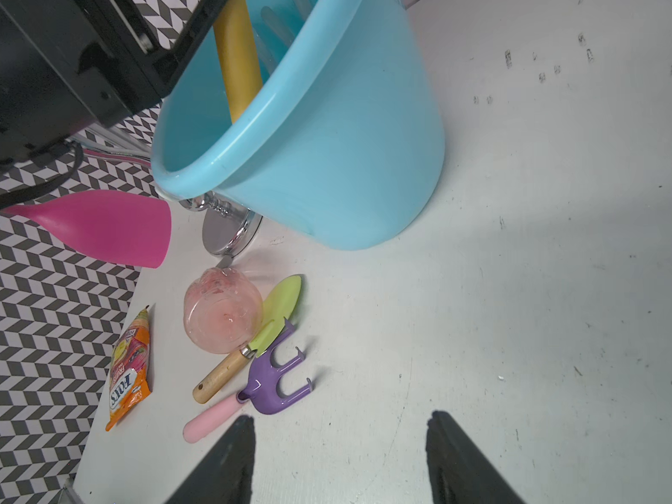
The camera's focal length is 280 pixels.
fingertips → the blue bucket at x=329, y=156 - 13cm.
